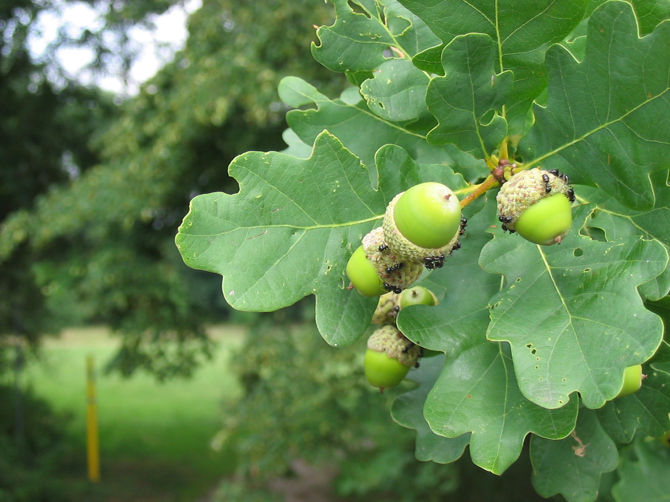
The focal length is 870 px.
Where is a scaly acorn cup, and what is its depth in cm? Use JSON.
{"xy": [537, 206], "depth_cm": 19.0}
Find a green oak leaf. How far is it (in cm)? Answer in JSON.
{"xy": [298, 228], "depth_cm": 21.2}
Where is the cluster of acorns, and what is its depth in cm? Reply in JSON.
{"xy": [437, 239], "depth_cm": 19.1}
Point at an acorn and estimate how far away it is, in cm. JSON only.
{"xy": [417, 249], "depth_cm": 19.5}
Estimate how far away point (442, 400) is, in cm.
20.7
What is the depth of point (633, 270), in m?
0.19
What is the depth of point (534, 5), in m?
0.20
